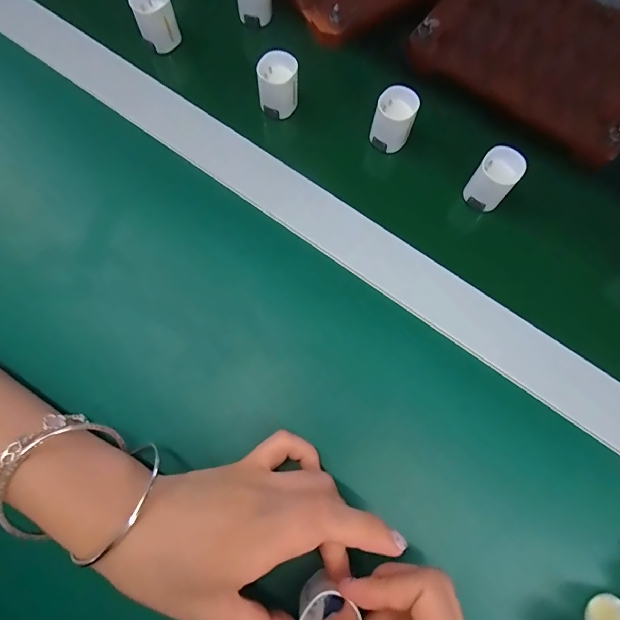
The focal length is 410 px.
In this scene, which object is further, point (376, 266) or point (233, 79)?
point (233, 79)

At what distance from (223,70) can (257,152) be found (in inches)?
6.32

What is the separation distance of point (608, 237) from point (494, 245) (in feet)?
0.28

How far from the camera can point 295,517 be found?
179 millimetres

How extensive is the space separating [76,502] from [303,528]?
0.379 feet

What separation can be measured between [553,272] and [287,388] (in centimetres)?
27.2

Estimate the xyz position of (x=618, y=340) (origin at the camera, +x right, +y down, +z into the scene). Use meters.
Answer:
(0.255, 0.025, 0.336)

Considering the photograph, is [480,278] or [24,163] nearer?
[24,163]

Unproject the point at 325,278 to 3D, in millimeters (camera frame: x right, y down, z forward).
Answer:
(16, -33, 419)

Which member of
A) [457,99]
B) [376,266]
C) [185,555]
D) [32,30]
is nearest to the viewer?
[185,555]

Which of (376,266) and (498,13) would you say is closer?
(376,266)

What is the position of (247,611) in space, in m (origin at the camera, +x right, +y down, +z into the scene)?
(-0.030, 0.146, 0.197)

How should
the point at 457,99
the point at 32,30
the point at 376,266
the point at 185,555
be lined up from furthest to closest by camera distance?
the point at 32,30, the point at 457,99, the point at 376,266, the point at 185,555

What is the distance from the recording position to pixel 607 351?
34.2 cm

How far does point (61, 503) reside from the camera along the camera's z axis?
19.9cm

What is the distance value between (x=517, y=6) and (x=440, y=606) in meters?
0.45

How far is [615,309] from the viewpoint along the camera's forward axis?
1.080ft

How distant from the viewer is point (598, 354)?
0.35 m

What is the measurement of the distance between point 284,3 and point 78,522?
411 mm

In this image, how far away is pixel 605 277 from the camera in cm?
33.0

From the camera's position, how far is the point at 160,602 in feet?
0.60

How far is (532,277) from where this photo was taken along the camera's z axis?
1.145ft

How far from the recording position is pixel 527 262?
347mm
